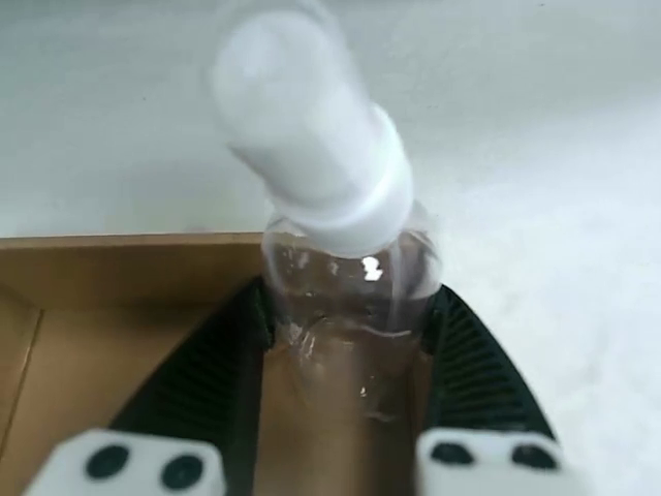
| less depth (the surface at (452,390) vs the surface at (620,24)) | the surface at (452,390) |
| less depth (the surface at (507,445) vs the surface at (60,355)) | the surface at (507,445) |
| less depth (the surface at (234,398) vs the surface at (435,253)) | the surface at (234,398) |
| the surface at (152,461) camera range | 7.2 cm |
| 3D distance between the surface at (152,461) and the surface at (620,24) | 28.5 cm |
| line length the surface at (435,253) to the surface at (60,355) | 15.3 cm |
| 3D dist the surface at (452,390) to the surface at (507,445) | 1.8 cm |
